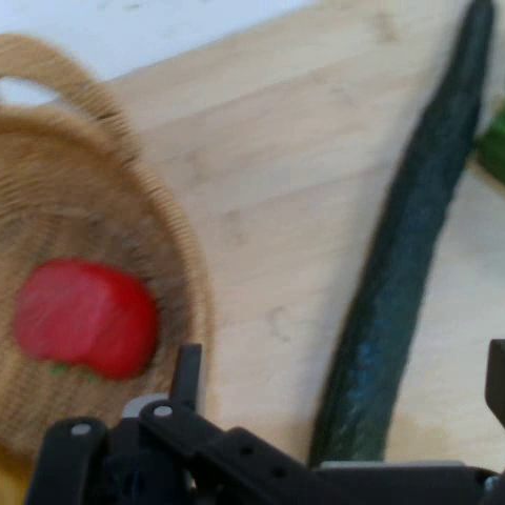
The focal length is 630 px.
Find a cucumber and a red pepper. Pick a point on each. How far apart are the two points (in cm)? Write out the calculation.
Cucumber: pixel (402, 274), depth ≈ 34.5 cm
Red pepper: pixel (87, 316), depth ≈ 33.9 cm
Difference in the image plane ≈ 17.0 cm
Depth difference = 34.5 − 33.9 = 0.6 cm
Straight-line distance = √(difference in the image plane² + depth difference²) = √(17.0² + 0.6²) = 17.0 cm
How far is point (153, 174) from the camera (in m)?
0.34
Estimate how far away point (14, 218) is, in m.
0.43
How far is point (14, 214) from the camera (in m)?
0.43
